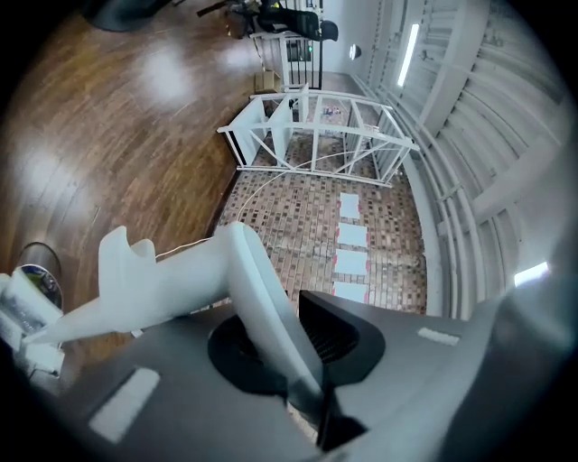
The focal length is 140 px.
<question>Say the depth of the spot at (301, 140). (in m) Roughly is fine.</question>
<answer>Roughly 1.89 m</answer>
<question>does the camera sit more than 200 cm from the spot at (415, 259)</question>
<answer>Nope</answer>
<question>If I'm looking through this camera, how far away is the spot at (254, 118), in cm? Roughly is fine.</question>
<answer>Roughly 148 cm</answer>
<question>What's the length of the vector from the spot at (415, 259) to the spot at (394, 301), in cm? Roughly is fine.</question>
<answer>Roughly 50 cm</answer>
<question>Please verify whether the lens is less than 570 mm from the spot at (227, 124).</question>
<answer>Nope</answer>
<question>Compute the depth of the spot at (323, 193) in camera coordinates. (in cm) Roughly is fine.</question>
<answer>Roughly 145 cm</answer>
